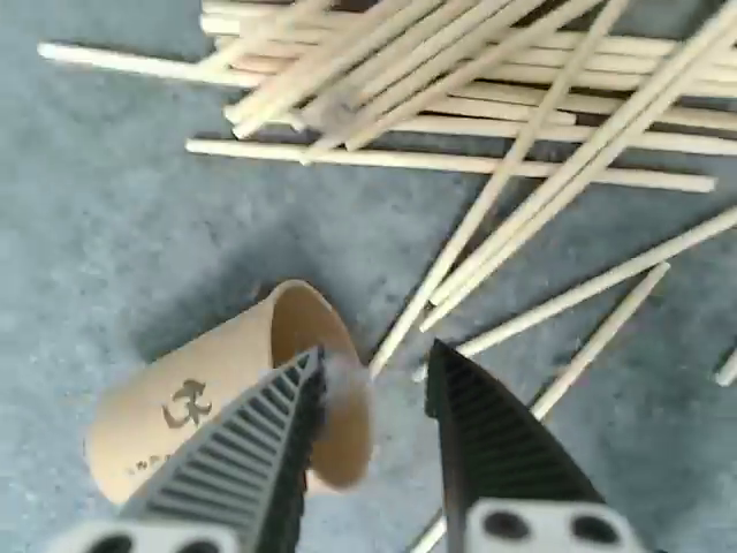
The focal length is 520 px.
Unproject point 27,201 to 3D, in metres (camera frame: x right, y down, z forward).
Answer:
(-0.140, -0.032, 0.216)

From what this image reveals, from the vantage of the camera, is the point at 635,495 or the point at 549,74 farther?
the point at 635,495

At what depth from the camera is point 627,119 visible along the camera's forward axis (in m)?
0.18

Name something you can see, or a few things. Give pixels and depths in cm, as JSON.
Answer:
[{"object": "brown paper cup", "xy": [209, 403], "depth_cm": 17.2}]

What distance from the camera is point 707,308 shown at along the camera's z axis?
21.1 centimetres

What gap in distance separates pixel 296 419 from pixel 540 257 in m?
0.14

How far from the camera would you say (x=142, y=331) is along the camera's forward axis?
0.23 meters

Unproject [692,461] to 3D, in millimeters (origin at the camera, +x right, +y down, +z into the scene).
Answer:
(146, 82, 233)

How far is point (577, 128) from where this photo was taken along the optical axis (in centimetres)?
18.9

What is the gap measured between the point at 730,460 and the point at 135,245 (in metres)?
0.28

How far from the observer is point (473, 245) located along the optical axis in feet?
0.68

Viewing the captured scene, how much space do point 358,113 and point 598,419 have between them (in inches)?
6.52

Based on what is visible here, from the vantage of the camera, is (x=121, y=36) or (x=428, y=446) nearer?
(x=121, y=36)

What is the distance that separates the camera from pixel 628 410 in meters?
0.23

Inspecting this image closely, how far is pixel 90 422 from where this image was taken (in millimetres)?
244

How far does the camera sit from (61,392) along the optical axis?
0.789ft

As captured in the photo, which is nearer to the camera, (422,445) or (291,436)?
(291,436)

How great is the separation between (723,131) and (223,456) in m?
0.20
